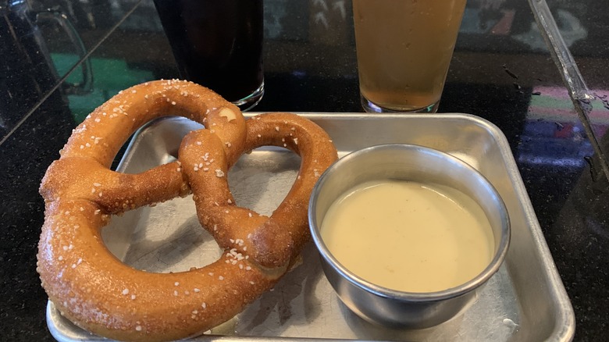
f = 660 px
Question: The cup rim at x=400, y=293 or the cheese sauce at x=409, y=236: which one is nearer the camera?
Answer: the cup rim

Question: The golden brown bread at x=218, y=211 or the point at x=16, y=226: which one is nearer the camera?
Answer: the golden brown bread at x=218, y=211

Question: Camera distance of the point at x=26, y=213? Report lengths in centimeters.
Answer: approx. 35 cm

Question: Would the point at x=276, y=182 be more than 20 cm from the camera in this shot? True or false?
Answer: true

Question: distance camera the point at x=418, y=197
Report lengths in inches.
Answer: approx. 12 in

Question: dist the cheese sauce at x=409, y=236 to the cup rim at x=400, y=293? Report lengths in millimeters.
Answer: approx. 44 mm

